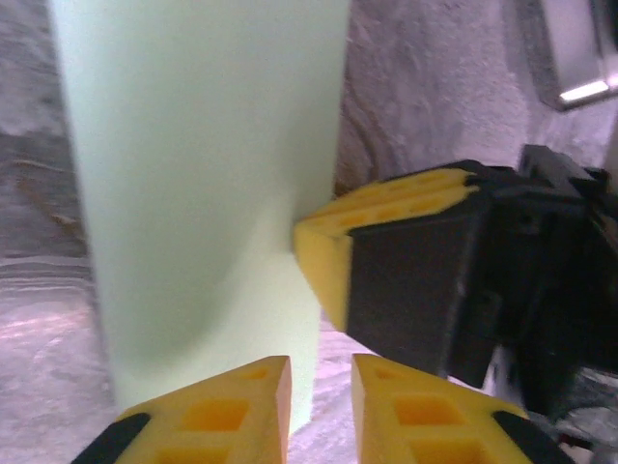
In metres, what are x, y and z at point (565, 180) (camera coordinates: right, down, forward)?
(0.072, -0.015, 0.107)

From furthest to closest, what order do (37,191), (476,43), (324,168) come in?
(476,43) → (324,168) → (37,191)

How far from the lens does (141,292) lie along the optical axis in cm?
11.6

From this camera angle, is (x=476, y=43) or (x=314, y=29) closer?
(x=314, y=29)

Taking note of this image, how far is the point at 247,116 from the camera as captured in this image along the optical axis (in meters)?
0.118

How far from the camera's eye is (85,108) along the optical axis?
3.60 inches

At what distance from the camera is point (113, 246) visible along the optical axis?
106 mm

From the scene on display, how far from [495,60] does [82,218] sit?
19.2 cm

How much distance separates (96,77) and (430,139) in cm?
13.7

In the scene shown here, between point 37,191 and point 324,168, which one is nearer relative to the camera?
point 37,191

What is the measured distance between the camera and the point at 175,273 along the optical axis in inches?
4.74

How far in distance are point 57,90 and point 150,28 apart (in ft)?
0.088

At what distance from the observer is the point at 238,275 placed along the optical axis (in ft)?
0.445

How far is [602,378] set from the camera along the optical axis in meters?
0.076

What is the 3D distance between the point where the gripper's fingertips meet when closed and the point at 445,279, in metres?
0.042

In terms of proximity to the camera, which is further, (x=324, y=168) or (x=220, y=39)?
(x=324, y=168)

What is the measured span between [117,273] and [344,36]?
0.346 feet

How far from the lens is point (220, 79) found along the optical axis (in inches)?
4.28

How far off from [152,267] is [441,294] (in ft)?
0.281

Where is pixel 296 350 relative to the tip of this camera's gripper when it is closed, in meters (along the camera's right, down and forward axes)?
(-0.009, 0.017, 0.075)

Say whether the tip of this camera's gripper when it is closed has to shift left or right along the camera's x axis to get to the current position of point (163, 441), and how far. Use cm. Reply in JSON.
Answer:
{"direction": "left", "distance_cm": 2.4}

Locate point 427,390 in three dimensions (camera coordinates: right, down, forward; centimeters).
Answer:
(2.1, 2.9, 7.0)

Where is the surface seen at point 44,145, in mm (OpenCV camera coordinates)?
(-64, -21, 89)

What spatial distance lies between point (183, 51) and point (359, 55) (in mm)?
64

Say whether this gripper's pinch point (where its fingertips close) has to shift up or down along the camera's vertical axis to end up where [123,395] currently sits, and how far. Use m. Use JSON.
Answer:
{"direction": "down", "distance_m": 0.019}

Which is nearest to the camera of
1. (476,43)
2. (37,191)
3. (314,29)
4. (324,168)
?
(37,191)

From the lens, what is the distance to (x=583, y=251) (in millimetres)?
96
